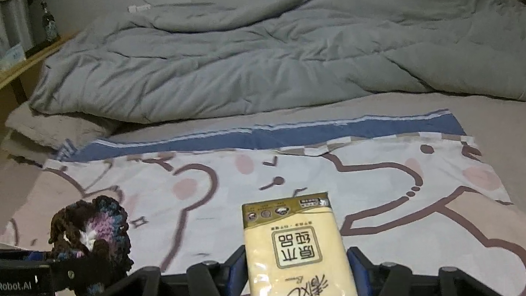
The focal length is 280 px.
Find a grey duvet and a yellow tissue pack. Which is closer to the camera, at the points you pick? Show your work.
Grey duvet: pixel (333, 42), depth ≈ 58.6 cm
Yellow tissue pack: pixel (300, 280), depth ≈ 11.3 cm
Comparison: 11.3 < 58.6
Closer: yellow tissue pack
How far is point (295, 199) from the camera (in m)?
0.139
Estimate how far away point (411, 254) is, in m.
0.283
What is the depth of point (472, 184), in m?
0.337
